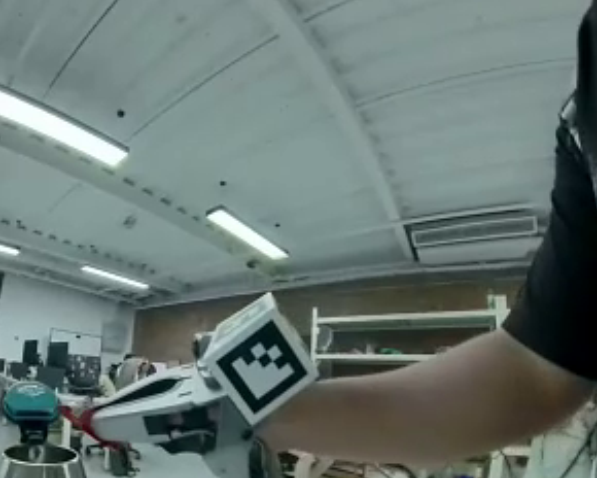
[request] The spot at pixel (270,104) or the spot at pixel (128,283): which one is nearer the camera?
[reply] the spot at pixel (270,104)
[request] Would you say the spot at pixel (365,134) or the spot at pixel (355,305) is farther from the camera?
[reply] the spot at pixel (355,305)
[request] closer to camera: the spot at pixel (320,235) or the spot at pixel (15,126)?
[reply] the spot at pixel (15,126)
[request] Please tell me the depth of the spot at pixel (196,182) as seen from the camera.
[reply] 297 centimeters
[request] Between the spot at pixel (270,104) and the spot at pixel (365,134), what's the distance?
[reply] 67 centimeters
